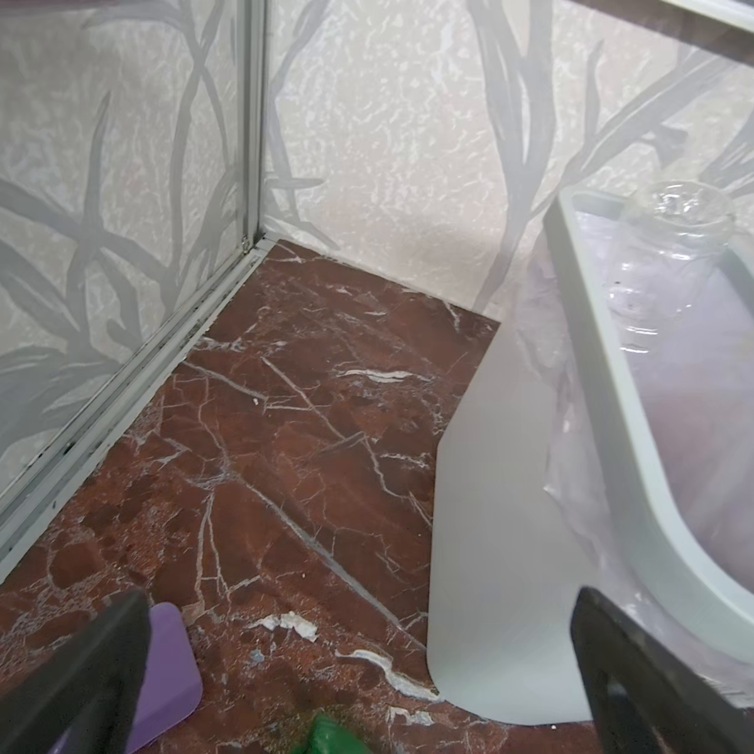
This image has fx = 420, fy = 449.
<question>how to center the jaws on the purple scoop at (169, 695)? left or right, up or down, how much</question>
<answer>125 mm left / 222 mm down</answer>
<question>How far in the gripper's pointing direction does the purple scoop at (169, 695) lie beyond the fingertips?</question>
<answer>105 mm</answer>
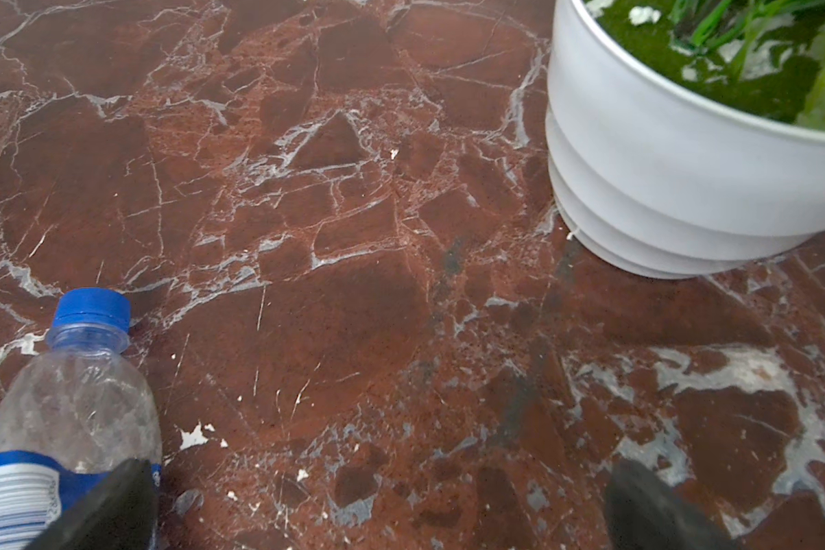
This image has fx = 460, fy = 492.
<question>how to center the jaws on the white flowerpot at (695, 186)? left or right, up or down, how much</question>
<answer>96 mm right / 34 mm up</answer>
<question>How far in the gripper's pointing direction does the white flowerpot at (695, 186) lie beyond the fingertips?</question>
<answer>62 mm</answer>
